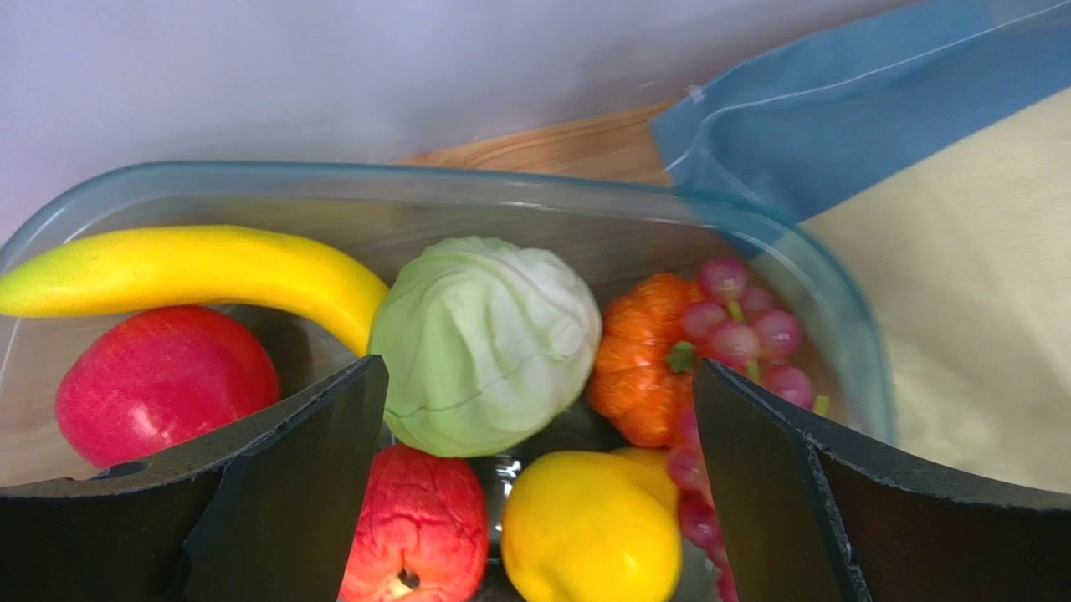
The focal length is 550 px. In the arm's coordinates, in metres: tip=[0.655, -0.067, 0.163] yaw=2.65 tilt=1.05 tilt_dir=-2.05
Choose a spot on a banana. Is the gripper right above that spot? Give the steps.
Banana: pixel (139, 268)
Going straight down, the gripper lands at: (544, 382)
Gap right in the image ≈ -0.162 m
Gap up in the image ≈ 0.044 m
Image right, in the arm's axes = (cos(yaw), sin(yaw)) = (cos(2.65), sin(2.65)) = (-0.882, 0.472)
Image up, in the arm's axes = (-sin(yaw), cos(yaw)) = (-0.472, -0.882)
Move = gap right × image right + gap up × image up = -0.162 × (-0.882, 0.472) + 0.044 × (-0.472, -0.882) = (0.122, -0.115) m
New position = tip + move = (0.655, -0.067) + (0.122, -0.115) = (0.777, -0.182) m
Distance to move = √(0.122² + (-0.115)²) = 0.168 m
Lined up (within 0.02 m)? 0.168 ≥ 0.02, so no
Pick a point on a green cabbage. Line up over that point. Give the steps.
Green cabbage: pixel (489, 323)
Going straight down, the gripper lands at: (544, 382)
Gap right in the image ≈ -0.020 m
Gap up in the image ≈ 0.020 m
Image right, in the arm's axes = (cos(yaw), sin(yaw)) = (cos(2.65), sin(2.65)) = (-0.882, 0.472)
Image up, in the arm's axes = (-sin(yaw), cos(yaw)) = (-0.472, -0.882)
Move = gap right × image right + gap up × image up = -0.020 × (-0.882, 0.472) + 0.020 × (-0.472, -0.882) = (0.008, -0.027) m
New position = tip + move = (0.655, -0.067) + (0.008, -0.027) = (0.663, -0.094) m
Distance to move = √(0.008² + (-0.027)²) = 0.028 m
Lined up before the move (within 0.02 m)? 0.028 ≥ 0.02, so no
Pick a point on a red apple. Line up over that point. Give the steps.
Red apple: pixel (176, 374)
Going straight down, the gripper lands at: (544, 382)
Gap right in the image ≈ -0.148 m
Gap up in the image ≈ 0.003 m
Image right, in the arm's axes = (cos(yaw), sin(yaw)) = (cos(2.65), sin(2.65)) = (-0.882, 0.472)
Image up, in the arm's axes = (-sin(yaw), cos(yaw)) = (-0.472, -0.882)
Move = gap right × image right + gap up × image up = -0.148 × (-0.882, 0.472) + 0.003 × (-0.472, -0.882) = (0.129, -0.073) m
New position = tip + move = (0.655, -0.067) + (0.129, -0.073) = (0.784, -0.140) m
Distance to move = √(0.129² + (-0.073)²) = 0.148 m
Lined up before the move (within 0.02 m)? 0.148 ≥ 0.02, so no
